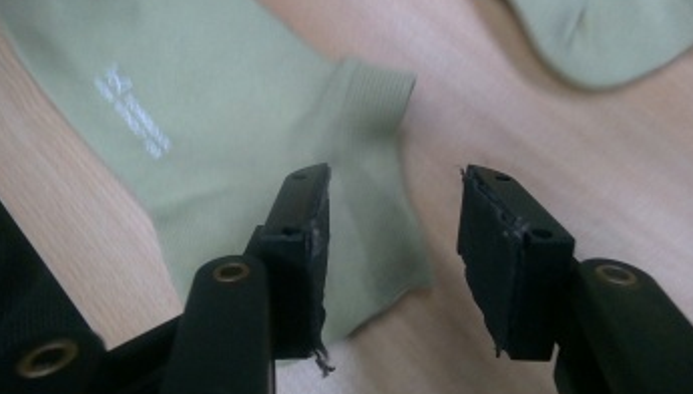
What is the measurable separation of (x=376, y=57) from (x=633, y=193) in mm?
93

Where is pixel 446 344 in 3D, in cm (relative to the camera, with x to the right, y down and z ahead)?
(3.0, 4.3, 12.9)

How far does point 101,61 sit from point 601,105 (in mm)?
173

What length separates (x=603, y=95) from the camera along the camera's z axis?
139 millimetres

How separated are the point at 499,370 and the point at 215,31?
0.14 metres

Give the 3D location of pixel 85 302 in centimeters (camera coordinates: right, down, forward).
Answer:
(-8.4, 3.4, 14.2)

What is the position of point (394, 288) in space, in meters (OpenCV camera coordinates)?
(0.014, 0.027, 0.128)

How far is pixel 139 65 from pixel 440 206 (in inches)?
4.57

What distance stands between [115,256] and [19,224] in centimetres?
3.7

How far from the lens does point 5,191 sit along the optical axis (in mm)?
152

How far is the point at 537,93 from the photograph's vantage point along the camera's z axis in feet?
0.46

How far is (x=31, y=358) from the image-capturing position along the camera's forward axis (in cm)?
5.9

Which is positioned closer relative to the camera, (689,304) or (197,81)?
(689,304)

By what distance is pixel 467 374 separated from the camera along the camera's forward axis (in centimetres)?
12.7

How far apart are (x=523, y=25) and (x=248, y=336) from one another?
137mm

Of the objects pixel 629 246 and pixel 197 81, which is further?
pixel 197 81

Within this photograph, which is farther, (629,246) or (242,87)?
(242,87)

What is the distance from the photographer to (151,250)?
144mm

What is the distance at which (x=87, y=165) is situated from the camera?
15.1 cm

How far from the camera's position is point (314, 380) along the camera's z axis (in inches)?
5.14

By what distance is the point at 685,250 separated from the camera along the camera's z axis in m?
0.13
